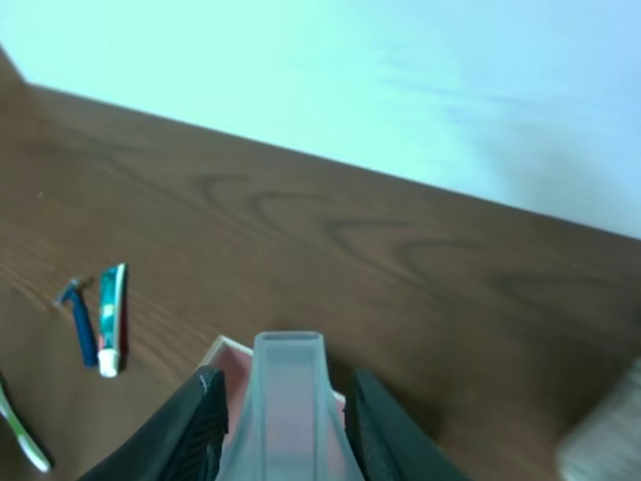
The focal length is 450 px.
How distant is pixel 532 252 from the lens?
508 millimetres

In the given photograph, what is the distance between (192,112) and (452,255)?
1.426 feet

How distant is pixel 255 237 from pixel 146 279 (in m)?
0.144

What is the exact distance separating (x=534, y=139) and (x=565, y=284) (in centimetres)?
15.3

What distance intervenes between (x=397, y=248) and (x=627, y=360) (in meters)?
0.237

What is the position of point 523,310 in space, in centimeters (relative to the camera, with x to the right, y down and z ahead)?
(20.4, 7.1, 47.1)

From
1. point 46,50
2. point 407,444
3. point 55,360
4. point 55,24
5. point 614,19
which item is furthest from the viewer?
point 46,50

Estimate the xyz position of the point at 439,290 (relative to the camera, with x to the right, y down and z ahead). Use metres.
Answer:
(0.126, 0.053, 0.493)

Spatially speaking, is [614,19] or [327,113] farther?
[327,113]

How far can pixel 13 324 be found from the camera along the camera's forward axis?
0.518 meters

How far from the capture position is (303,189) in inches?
23.40

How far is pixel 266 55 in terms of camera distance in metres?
0.520

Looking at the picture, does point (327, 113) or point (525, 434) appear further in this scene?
point (327, 113)

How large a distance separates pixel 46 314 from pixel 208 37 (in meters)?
0.396

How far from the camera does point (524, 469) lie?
1.280 feet

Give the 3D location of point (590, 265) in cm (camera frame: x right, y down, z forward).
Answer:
(28.2, 2.6, 49.3)

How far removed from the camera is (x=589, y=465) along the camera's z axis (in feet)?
1.038

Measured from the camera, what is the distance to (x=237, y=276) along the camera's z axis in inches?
20.76

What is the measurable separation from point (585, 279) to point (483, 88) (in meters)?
0.223

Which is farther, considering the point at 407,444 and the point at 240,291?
the point at 240,291

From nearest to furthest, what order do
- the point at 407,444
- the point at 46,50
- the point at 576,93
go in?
the point at 407,444 < the point at 576,93 < the point at 46,50

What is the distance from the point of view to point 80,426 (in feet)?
1.439

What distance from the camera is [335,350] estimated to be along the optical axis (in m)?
0.465
